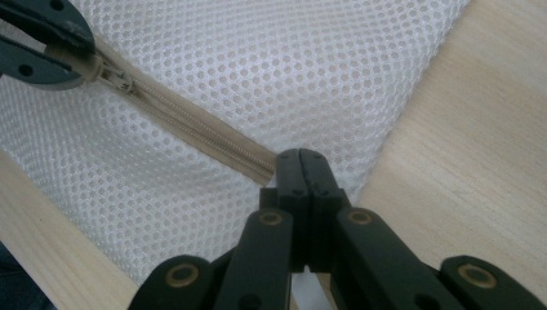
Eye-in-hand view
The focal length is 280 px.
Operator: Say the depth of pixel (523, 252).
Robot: 0.103 m
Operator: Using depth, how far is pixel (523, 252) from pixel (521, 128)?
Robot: 0.046 m
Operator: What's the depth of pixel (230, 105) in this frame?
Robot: 0.121 m
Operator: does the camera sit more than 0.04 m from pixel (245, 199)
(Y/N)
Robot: Y
